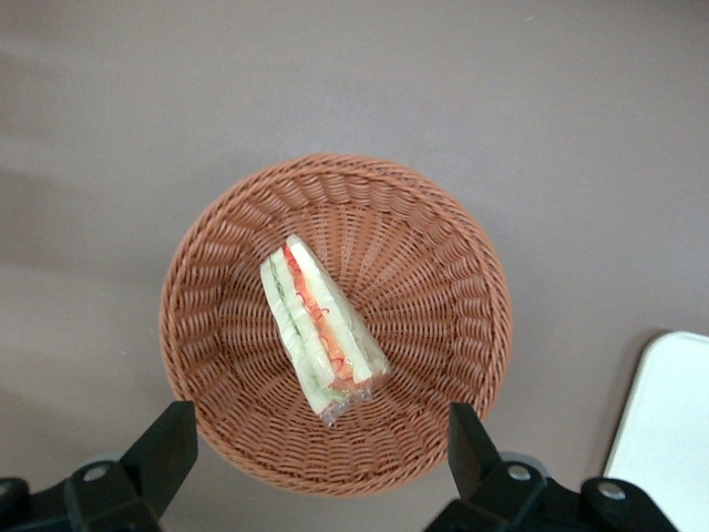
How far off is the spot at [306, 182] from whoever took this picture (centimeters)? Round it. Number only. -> 35
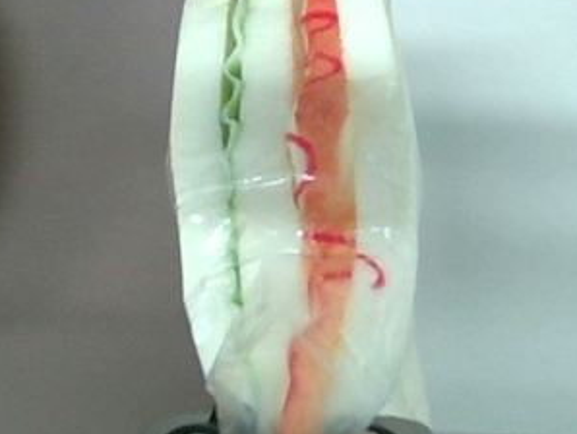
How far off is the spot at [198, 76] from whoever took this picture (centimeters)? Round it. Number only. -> 16
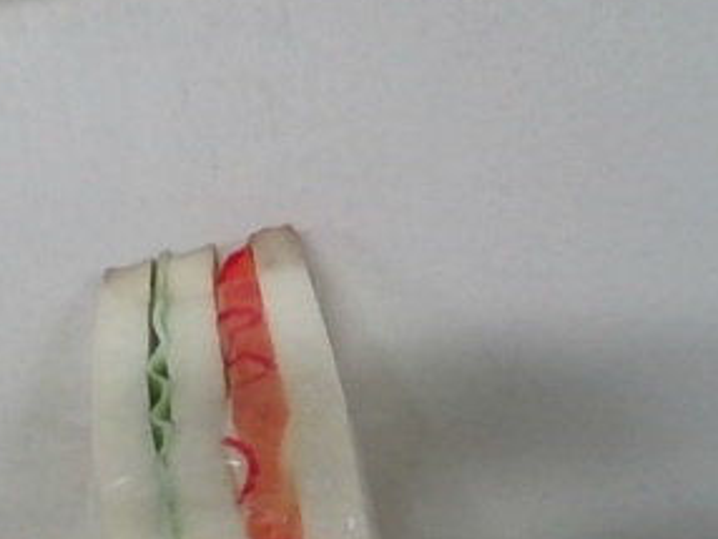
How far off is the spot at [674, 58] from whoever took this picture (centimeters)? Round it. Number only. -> 24
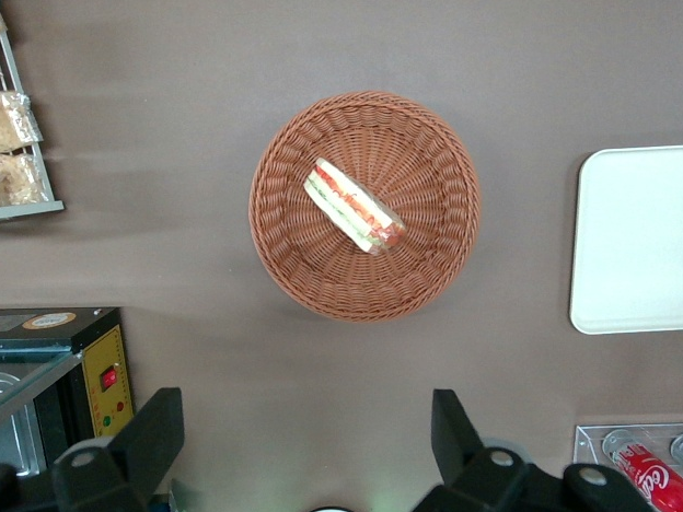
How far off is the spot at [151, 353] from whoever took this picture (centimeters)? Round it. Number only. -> 64
